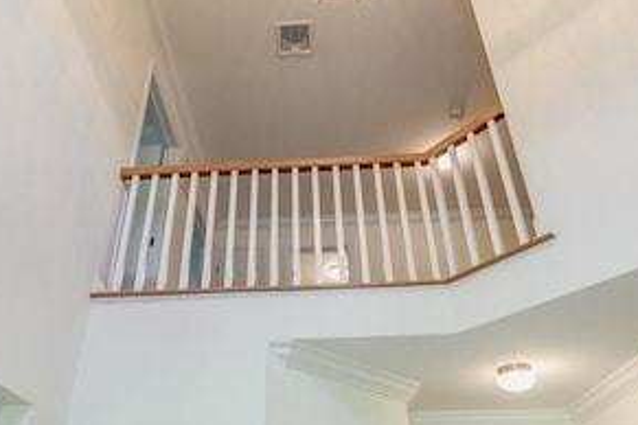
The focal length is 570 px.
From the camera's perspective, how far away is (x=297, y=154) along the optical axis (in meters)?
6.15

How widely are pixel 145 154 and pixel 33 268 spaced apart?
2527mm

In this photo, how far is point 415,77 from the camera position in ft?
17.0

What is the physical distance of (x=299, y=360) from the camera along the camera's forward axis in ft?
9.99

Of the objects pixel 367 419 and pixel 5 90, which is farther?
pixel 367 419

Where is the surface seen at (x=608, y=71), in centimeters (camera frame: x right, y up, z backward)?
(138, 69, -280)

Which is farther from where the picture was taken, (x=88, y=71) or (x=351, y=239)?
(x=351, y=239)

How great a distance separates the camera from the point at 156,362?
2.97m

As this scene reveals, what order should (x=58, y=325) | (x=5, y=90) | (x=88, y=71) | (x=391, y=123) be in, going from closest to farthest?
(x=5, y=90) < (x=58, y=325) < (x=88, y=71) < (x=391, y=123)

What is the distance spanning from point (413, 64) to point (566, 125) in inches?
92.9

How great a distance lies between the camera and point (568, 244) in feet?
8.71

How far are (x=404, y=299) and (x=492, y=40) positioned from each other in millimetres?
1695

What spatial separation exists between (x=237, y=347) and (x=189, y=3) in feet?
9.21

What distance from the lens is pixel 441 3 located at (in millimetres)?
4531

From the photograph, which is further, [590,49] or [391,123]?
[391,123]

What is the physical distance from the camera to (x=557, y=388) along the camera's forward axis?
3.71 m

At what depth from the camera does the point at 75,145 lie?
301 centimetres

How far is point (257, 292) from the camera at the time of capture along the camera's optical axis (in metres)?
3.11

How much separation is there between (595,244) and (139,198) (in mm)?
2837

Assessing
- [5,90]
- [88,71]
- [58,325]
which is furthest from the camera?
[88,71]

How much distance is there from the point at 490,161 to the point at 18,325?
4687 mm

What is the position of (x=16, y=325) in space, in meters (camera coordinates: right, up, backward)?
(-1.28, -0.47, -2.36)

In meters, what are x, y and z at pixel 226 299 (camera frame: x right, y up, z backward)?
(-0.51, -0.46, -3.10)
